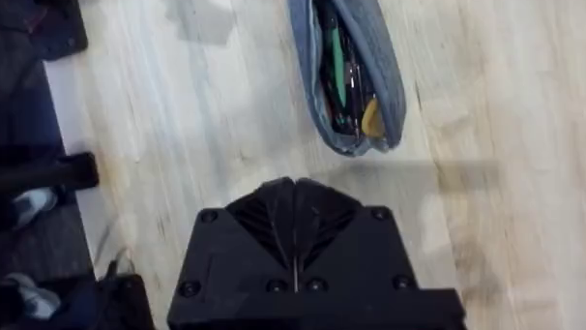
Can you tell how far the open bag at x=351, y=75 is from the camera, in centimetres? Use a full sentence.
Measured from the camera, the open bag at x=351, y=75 is 36.3 centimetres away.
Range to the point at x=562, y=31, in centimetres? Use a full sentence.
The point at x=562, y=31 lies at roughly 35.3 centimetres from the camera.
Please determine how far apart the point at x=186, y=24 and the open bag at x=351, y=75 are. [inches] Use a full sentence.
Going straight from the point at x=186, y=24 to the open bag at x=351, y=75 covers 8.4 inches.
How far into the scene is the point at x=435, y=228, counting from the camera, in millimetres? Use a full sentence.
The point at x=435, y=228 is at a depth of 386 millimetres.
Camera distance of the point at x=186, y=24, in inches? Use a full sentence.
The camera is separated from the point at x=186, y=24 by 16.7 inches.
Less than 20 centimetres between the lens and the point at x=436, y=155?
Nope
